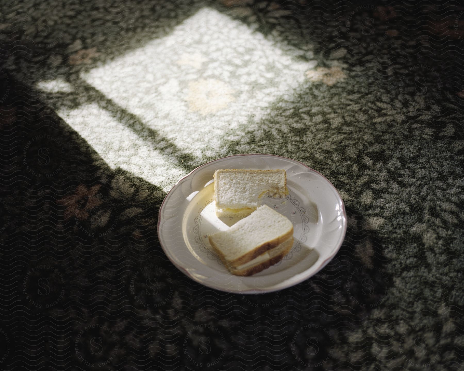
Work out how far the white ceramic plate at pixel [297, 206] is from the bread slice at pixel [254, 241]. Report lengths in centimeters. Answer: 9.1 centimeters
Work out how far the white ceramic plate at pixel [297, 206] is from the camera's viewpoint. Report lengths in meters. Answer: 0.625 meters
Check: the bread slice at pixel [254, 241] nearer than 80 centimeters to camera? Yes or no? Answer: yes
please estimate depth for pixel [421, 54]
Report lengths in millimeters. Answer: 884 millimeters
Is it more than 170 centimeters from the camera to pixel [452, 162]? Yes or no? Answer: no
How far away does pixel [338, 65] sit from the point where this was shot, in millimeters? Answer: 886 millimeters
